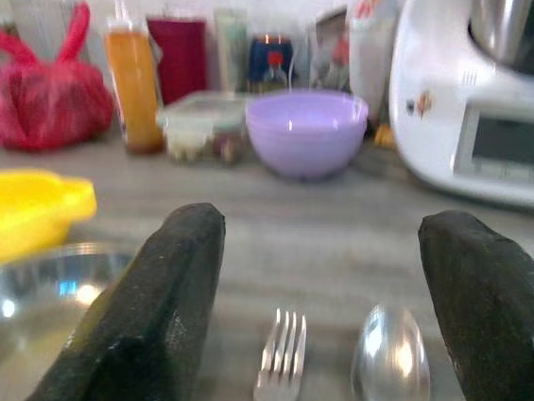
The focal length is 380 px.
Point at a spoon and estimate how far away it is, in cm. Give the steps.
Position in the image: (390, 370)
Edges: (352, 372), (429, 372)
Size in the image = 429 - 352 = 77 px
True size ~ 4.1 cm
Distance = focal length * true size / size in the image = 380 * 4.1 / 77 = 20.2 cm
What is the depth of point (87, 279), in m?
0.26
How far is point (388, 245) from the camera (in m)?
0.33
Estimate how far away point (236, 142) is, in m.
0.48
